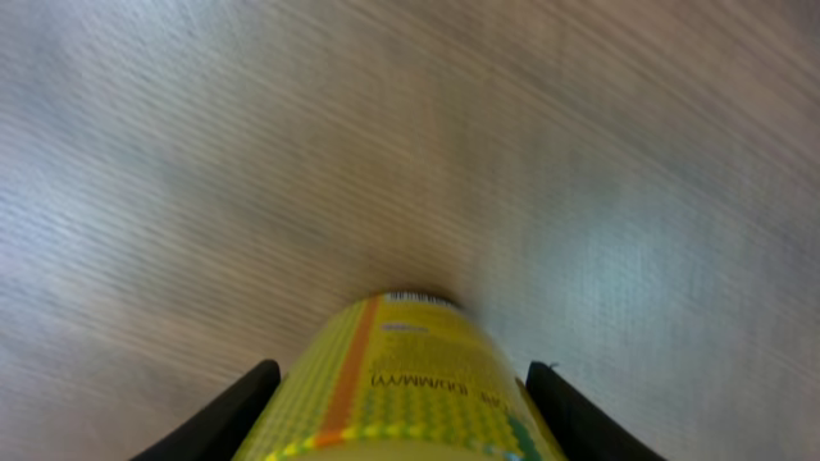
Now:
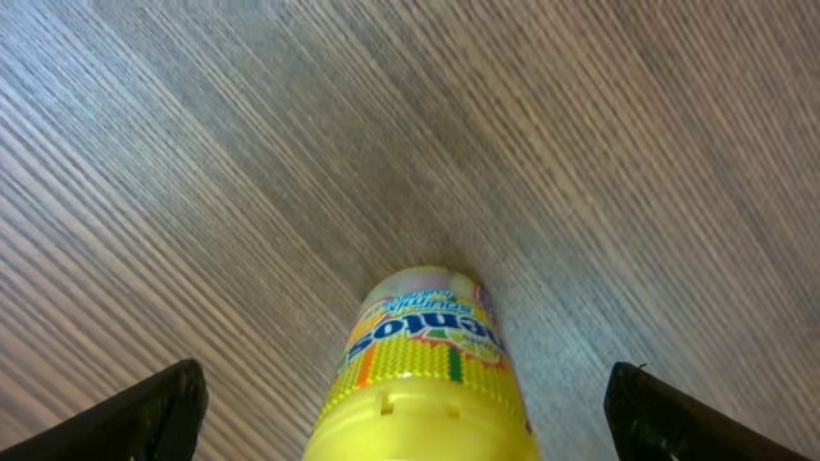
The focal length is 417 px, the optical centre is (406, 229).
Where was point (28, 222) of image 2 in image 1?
out of view
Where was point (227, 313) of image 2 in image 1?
out of view
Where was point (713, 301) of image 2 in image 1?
out of view
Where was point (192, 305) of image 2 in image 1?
out of view
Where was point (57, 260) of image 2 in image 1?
out of view
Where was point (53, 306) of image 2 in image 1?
out of view
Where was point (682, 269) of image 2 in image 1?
out of view
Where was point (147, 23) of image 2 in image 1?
out of view
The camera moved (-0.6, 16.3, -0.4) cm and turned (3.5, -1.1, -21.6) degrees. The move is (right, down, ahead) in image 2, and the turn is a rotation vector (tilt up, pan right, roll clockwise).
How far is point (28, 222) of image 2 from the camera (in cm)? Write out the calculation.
Match in image 1: out of view, so can't triangulate
Depth: about 17.3 cm
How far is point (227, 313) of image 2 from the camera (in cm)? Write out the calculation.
Match in image 1: out of view, so can't triangulate
Depth: about 17.9 cm
